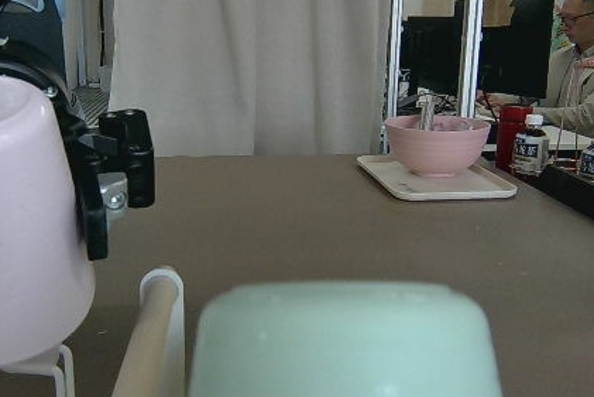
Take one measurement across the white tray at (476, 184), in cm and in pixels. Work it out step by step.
Real size ≈ 25.3 cm
Opposite edges: (371, 174), (515, 191)
Apparent size = √((515 − 371)² + (191 − 174)²) = 145 px
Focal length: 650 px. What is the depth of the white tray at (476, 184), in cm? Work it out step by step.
Depth = focal length × real size ÷ apparent size = 650 × 25.3 ÷ 145 = 113.4 cm
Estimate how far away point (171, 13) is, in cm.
189.8
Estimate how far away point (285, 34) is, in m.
1.94
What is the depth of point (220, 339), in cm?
12.2
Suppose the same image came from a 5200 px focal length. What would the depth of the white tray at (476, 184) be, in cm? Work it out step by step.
Depth = focal length × real size ÷ apparent size = 5200 × 25.3 ÷ 145 = 907.3 cm
